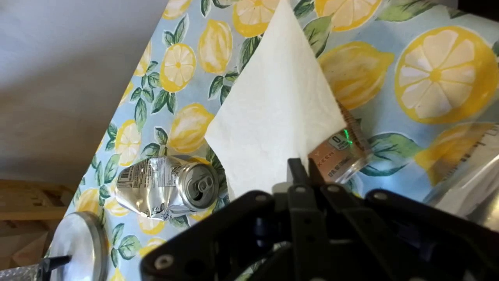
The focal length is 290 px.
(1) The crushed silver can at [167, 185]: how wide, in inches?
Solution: Approximately 3.1 in
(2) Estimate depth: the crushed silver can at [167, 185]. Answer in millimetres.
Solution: Approximately 350 mm
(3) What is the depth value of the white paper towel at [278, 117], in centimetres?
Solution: Approximately 18.1 cm
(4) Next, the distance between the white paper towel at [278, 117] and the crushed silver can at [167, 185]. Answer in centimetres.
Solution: Approximately 21.9 cm
